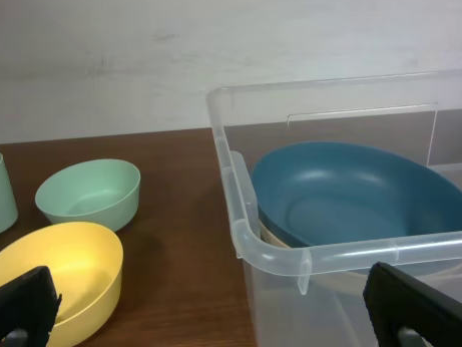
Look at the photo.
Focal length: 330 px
Figure out the distance from the fingertips to the blue bowl at (344, 193). About 32.1 cm
Is the yellow bowl at (76, 247) left or right of the robot hand? Left
So is the container at (448, 117) left of the fingers, or right of them? Right
From the tips of the fingers, how far forward along the approach axis is the yellow bowl at (76, 247)? About 17.9 cm
Tell me the along-axis distance from the gripper's tips to the container at (448, 117). About 32.6 cm
